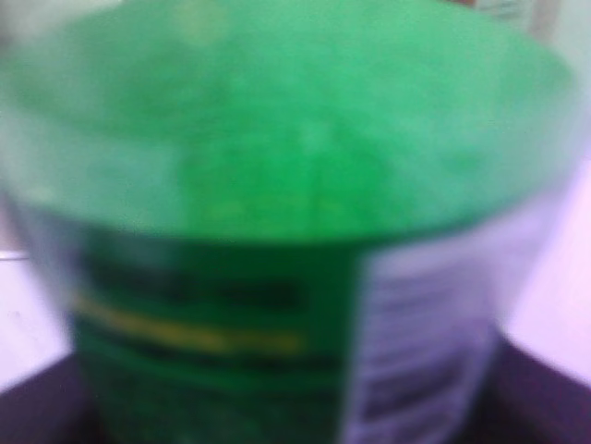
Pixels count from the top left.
How far away does the point at [560, 334] sit from the point where this was shot?
Answer: 165 mm
